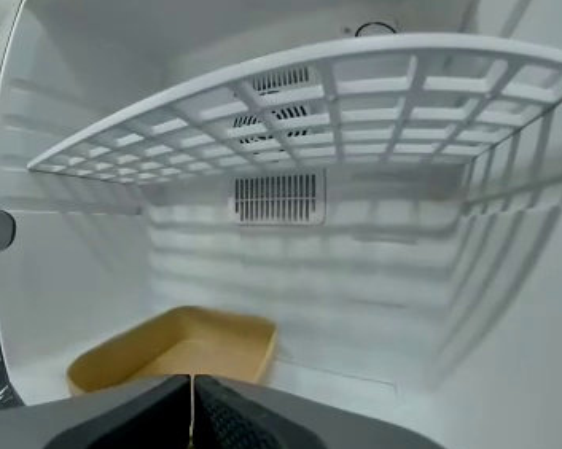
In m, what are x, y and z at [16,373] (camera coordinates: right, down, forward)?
(-0.240, 0.141, 0.108)

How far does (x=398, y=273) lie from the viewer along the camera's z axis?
0.749 ft

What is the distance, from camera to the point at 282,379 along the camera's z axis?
0.731ft

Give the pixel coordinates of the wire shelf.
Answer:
(317, 96)

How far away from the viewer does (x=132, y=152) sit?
161 millimetres

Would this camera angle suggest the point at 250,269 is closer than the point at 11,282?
No

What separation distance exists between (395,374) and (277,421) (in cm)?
21.0

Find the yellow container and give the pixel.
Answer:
(172, 344)

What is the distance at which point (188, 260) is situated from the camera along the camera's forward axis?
0.942 ft

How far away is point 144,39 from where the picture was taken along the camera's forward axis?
0.247m

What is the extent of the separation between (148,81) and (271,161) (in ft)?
0.774

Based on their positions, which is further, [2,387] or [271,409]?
[2,387]

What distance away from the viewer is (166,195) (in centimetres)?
29.7

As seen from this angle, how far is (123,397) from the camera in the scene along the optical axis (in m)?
0.060

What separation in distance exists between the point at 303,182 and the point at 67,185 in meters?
0.245

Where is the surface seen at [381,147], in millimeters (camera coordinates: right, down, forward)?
(73, -55, 181)

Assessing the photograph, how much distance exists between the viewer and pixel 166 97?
0.095 m

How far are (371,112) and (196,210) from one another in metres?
0.221

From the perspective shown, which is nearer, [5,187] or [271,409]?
[271,409]
